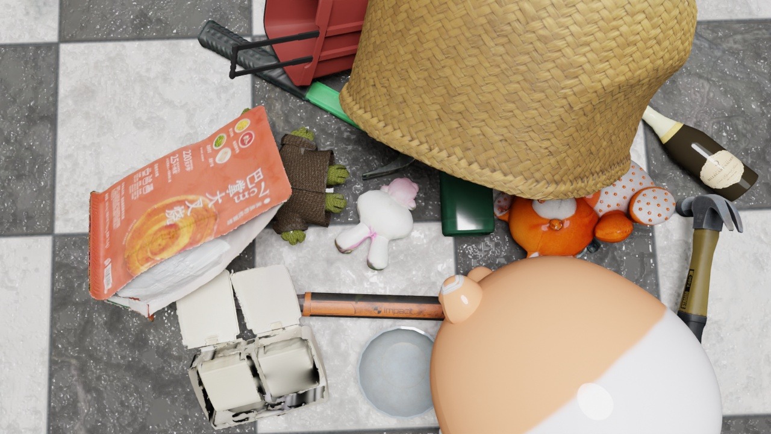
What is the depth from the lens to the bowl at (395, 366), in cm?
65.0
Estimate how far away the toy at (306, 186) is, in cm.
65.7
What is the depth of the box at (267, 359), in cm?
62.7
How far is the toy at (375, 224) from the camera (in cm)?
67.4
